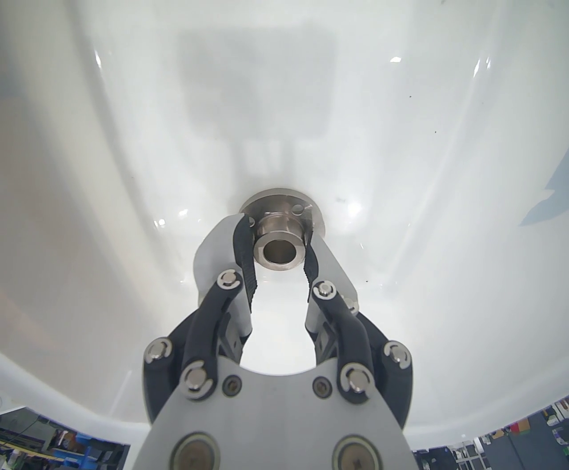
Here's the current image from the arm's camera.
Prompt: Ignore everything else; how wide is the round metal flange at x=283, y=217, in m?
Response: 0.042 meters.

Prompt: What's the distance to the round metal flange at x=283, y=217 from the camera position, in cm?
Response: 12.5 centimeters.

